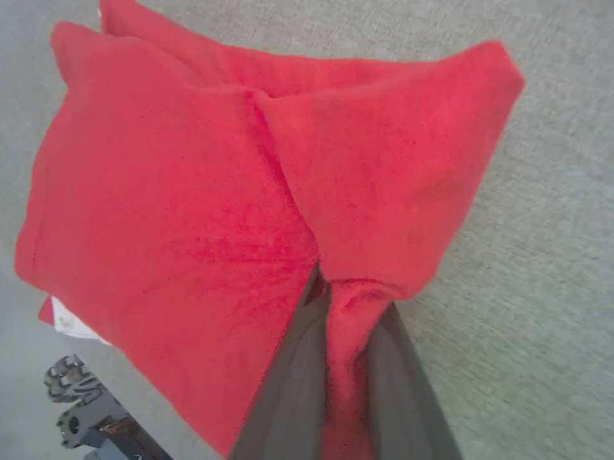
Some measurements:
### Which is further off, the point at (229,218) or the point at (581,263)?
point at (229,218)

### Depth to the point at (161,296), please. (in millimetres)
150

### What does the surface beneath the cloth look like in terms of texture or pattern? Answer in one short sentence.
It is grey with a fine, speckled texture.

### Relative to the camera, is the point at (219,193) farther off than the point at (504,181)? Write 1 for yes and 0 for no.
1

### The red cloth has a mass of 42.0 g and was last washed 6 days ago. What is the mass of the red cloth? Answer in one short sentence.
The red cloth has a mass of 42.0 g.

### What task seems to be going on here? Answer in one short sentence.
A gripper seems to be folding or picking up a piece of cloth.

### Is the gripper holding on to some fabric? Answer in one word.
Yes

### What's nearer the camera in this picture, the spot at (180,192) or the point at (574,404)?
point at (574,404)

